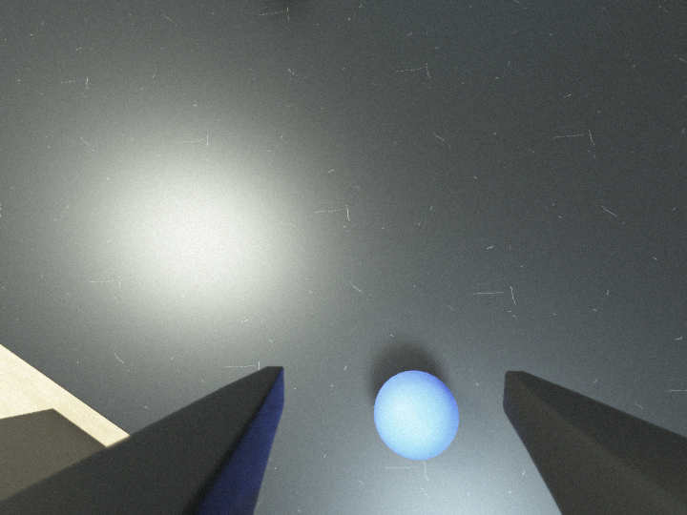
Prompt: Which object has the greater depth, the point at <57, 379> or the ball at <416, 415>?
[a] the ball at <416, 415> [b] the point at <57, 379>
Response: [b]

Prompt: If you measured straight from the ball at <416, 415> to the point at <301, 264> with a ruler, what would you get?
[a] 34.8 centimetres [b] 137.2 centimetres [c] 17.5 centimetres [d] 69.1 centimetres
Response: [c]

Prompt: Between the point at <405, 231> and the point at <338, 389>, how far is it?
[a] 16.0 centimetres [b] 11.2 centimetres
Response: [a]

Prompt: Can you estimate how far the point at <57, 379> is from the point at <83, 97>?
[a] 78.8 centimetres [b] 49.2 centimetres [c] 30.7 centimetres
Response: [c]

Prompt: How far from the camera would you say the point at <301, 264> is?
[a] 40.4 centimetres [b] 74.6 centimetres
Response: [a]

Prompt: The point at <118, 207> to the point at <452, 428>, how far?
[a] 59.7 centimetres [b] 25.2 centimetres [c] 38.8 centimetres [d] 16.4 centimetres
Response: [c]

